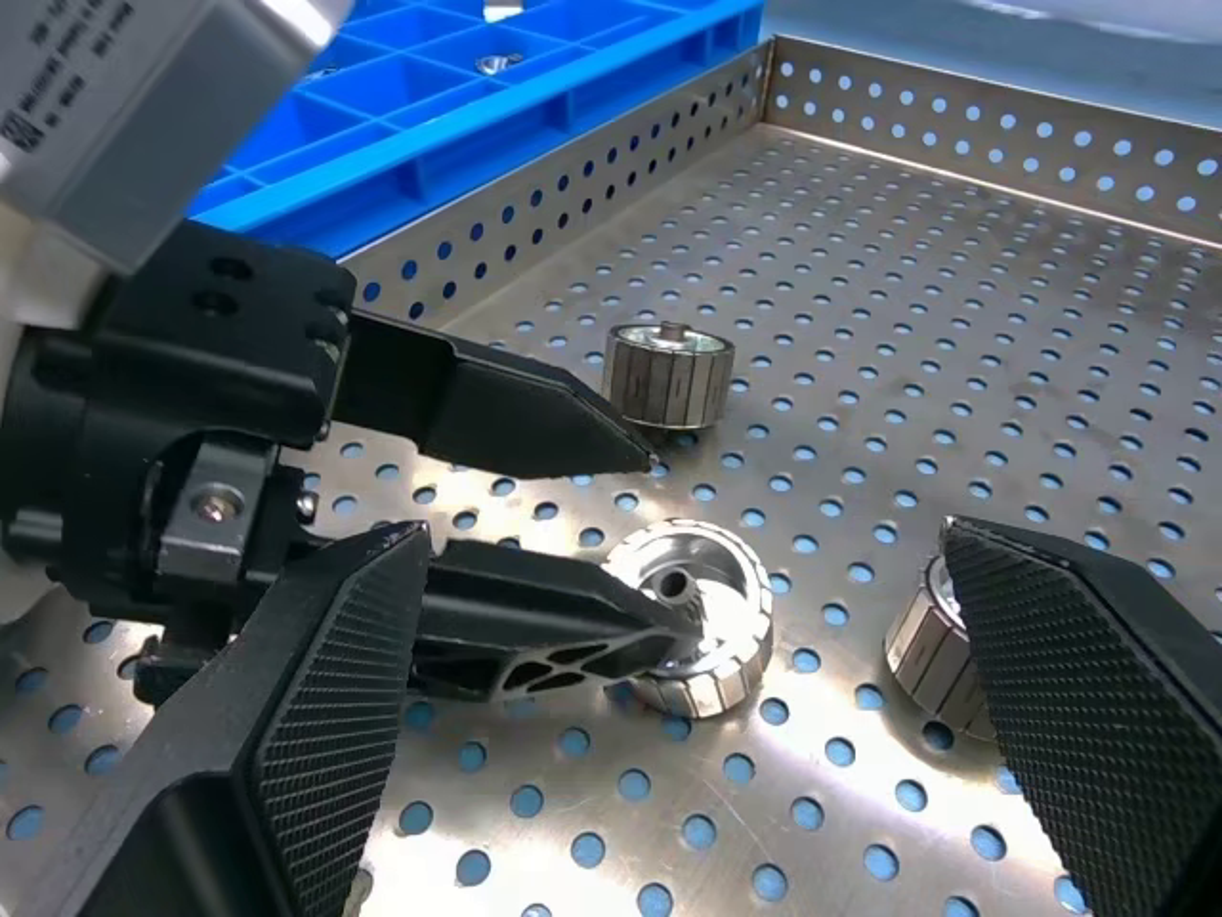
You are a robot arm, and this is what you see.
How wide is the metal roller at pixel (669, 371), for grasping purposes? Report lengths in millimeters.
about 38 millimeters
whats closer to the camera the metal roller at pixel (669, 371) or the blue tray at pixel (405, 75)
the metal roller
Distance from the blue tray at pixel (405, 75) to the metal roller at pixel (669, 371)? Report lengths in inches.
about 9.2 inches
